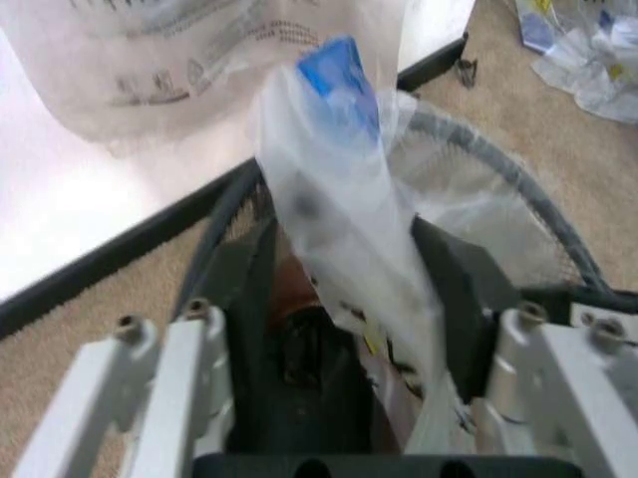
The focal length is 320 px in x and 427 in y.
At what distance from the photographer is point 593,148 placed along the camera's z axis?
2.134ft

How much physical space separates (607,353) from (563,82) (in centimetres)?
85.3

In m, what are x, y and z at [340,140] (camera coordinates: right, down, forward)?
(0.011, -0.034, 0.150)

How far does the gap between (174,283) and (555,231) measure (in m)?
0.466

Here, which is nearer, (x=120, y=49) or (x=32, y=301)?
(x=120, y=49)

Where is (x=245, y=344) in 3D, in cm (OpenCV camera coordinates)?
(-2.0, 2.2, 9.2)

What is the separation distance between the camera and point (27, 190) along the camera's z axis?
34.5 cm

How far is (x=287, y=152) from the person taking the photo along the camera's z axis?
5.75 inches

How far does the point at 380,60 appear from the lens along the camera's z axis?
300 millimetres

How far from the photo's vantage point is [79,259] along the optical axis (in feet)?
1.435

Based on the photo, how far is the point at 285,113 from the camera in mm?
150

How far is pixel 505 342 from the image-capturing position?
8.3cm

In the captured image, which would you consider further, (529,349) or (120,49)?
(120,49)

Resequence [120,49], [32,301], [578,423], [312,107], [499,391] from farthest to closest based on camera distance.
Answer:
[32,301] → [120,49] → [312,107] → [499,391] → [578,423]

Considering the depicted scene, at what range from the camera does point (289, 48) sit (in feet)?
1.161

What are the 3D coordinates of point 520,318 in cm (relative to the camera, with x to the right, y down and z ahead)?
(5.3, 1.5, 8.3)

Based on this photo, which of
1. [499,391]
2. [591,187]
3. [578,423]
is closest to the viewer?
[578,423]

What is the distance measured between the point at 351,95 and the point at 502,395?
0.113 meters

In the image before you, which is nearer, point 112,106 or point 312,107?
point 312,107

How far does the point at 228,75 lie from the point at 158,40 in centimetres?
7.7

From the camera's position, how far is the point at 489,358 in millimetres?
90

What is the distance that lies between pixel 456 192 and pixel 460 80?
608 mm

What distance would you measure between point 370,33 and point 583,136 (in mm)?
625
